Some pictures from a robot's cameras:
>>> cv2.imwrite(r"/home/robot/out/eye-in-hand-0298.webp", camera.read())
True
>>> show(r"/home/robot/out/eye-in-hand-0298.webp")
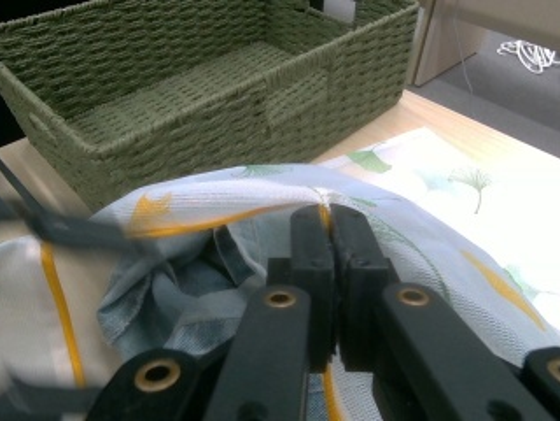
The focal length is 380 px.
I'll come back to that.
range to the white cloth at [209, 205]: 140 millimeters
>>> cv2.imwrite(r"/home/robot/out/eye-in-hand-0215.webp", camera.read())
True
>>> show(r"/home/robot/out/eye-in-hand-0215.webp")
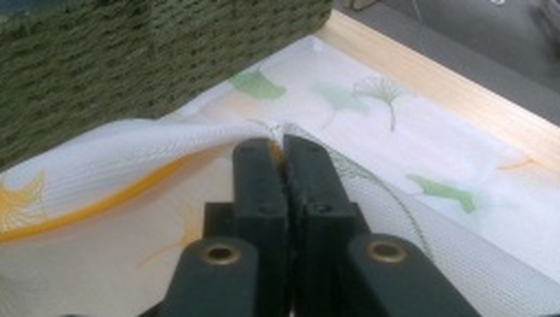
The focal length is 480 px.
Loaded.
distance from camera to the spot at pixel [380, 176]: 360 millimeters
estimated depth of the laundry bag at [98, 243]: 283 millimeters
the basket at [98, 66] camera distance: 286 millimeters
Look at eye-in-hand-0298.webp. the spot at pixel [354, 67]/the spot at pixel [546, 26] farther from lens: the spot at pixel [546, 26]
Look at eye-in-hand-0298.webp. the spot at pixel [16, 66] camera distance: 394 millimeters
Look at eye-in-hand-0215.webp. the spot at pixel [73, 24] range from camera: 256 millimeters
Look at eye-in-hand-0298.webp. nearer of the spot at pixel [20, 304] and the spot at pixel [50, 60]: the spot at pixel [20, 304]
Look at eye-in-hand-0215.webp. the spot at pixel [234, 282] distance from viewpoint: 66 millimeters
